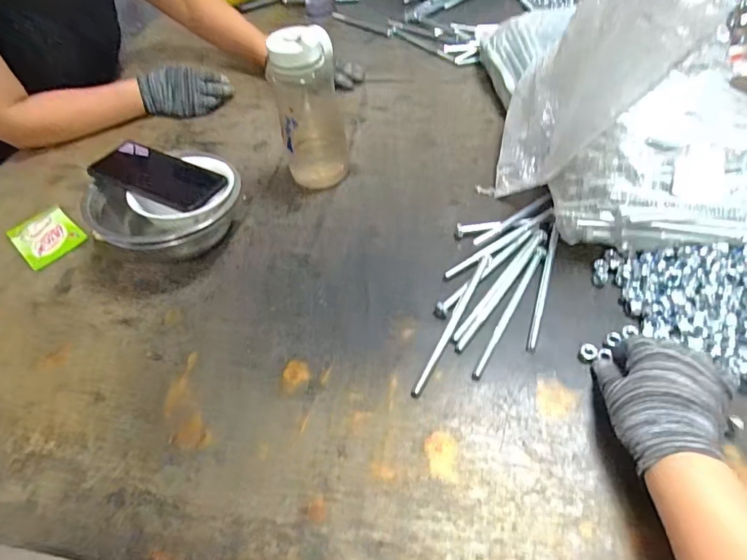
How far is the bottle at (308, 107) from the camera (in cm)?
60.5
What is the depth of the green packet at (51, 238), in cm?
63.5
